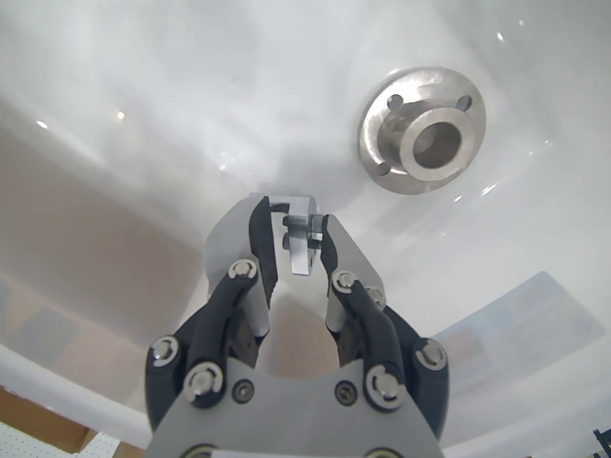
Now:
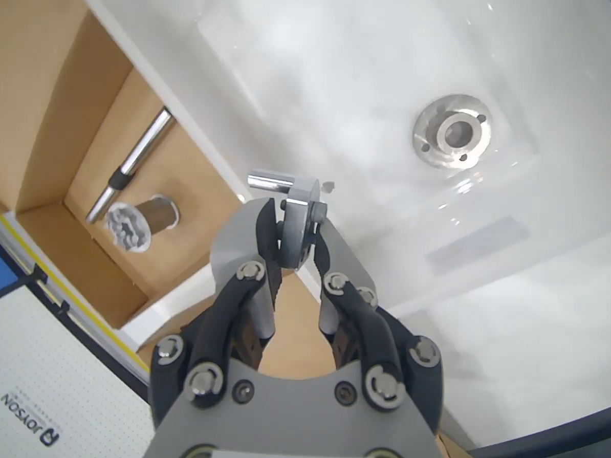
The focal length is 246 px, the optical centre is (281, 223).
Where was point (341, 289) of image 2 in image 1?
on the gripper
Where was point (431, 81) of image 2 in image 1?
[373, 60]
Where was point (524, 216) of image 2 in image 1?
[541, 225]
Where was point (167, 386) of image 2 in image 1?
on the gripper
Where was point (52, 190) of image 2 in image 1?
out of view
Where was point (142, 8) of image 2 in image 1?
out of view
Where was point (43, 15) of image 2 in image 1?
out of view
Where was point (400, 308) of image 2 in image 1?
hidden
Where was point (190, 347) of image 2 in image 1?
on the gripper
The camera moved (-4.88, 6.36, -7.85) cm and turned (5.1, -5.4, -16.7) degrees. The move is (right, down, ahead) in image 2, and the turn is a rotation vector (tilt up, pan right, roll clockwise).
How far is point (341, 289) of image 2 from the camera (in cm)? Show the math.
Same point in image 1: it moves with the camera, so can't triangulate
Estimated depth ≈ 8.9 cm
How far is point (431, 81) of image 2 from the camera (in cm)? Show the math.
Same point in image 1: (373, 60)
Lens distortion: too large to triangulate
Estimated depth ≈ 17.9 cm
